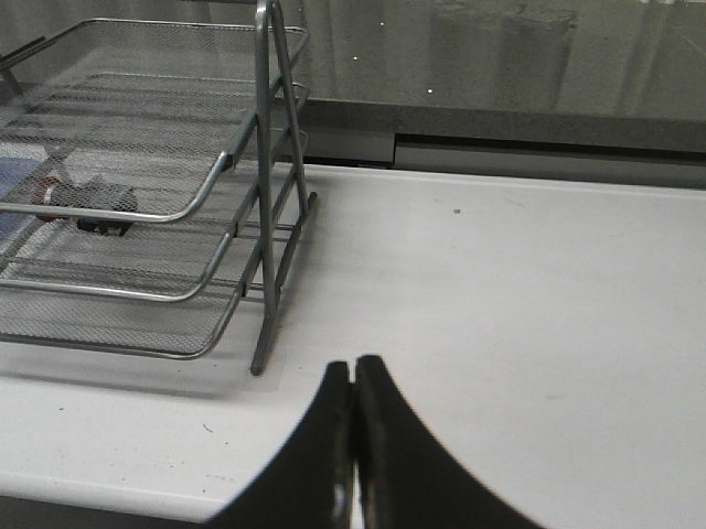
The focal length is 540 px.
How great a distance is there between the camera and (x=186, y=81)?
1.873 ft

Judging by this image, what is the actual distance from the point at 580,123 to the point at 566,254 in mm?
171

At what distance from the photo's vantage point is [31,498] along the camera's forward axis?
14.88 inches

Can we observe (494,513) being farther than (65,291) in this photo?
No

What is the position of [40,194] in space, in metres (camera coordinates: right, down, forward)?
(-0.231, -0.043, 0.410)

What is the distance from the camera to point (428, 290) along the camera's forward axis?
54.0 centimetres

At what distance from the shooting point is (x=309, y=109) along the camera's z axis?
2.256ft

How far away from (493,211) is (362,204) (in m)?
0.157

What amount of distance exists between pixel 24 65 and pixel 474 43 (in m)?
0.626

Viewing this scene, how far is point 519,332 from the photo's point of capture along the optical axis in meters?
0.495

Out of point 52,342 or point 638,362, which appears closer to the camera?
point 52,342

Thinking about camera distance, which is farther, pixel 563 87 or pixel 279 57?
pixel 563 87

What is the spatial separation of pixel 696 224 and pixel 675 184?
0.266ft

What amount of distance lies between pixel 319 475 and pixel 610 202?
2.236ft

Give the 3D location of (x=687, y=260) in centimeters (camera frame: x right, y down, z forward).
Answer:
(35.6, 0.9, 57.8)

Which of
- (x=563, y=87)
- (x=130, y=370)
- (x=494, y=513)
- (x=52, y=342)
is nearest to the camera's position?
(x=494, y=513)

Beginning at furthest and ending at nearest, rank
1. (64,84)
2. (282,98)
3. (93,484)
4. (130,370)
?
(64,84) → (282,98) → (130,370) → (93,484)

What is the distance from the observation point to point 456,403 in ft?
1.420

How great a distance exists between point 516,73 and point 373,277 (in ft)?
1.285

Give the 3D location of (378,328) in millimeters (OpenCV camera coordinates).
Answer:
(27, 71, 498)

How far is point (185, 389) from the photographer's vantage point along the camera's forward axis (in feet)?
1.453

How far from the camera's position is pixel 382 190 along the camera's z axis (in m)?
0.687

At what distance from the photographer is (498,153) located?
2.290ft
